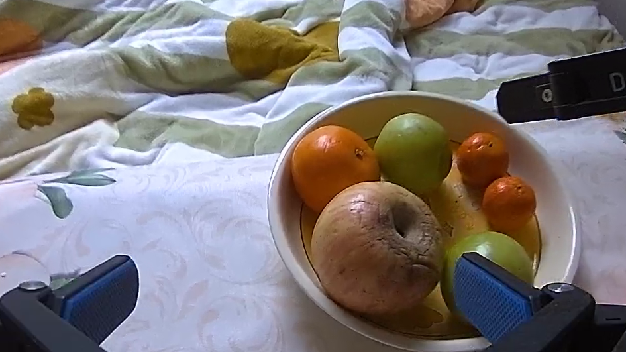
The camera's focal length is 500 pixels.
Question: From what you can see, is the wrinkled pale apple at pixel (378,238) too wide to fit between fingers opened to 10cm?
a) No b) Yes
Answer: a) No

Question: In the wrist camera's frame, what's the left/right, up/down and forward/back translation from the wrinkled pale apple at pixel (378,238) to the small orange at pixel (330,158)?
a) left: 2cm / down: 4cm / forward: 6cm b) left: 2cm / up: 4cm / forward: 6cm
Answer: b) left: 2cm / up: 4cm / forward: 6cm

